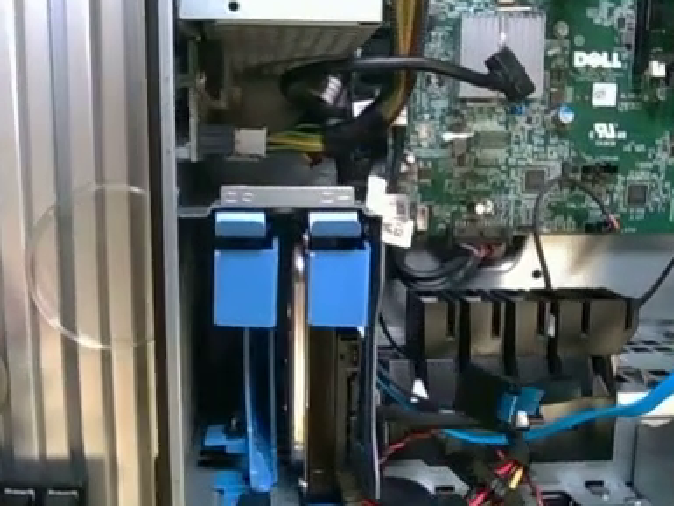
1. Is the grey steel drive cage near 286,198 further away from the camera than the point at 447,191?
no
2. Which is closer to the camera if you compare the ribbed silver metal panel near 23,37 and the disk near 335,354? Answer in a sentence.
Between the ribbed silver metal panel near 23,37 and the disk near 335,354, the lens is nearest to the disk.
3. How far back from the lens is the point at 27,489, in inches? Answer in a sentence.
In this image, the depth of the point at 27,489 is roughly 14.8 inches.
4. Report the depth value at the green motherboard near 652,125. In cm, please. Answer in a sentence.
The distance between the lens and the green motherboard near 652,125 is 38.3 centimeters.
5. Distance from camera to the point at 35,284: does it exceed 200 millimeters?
yes
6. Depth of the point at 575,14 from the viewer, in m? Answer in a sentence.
The depth of the point at 575,14 is 0.369 meters.
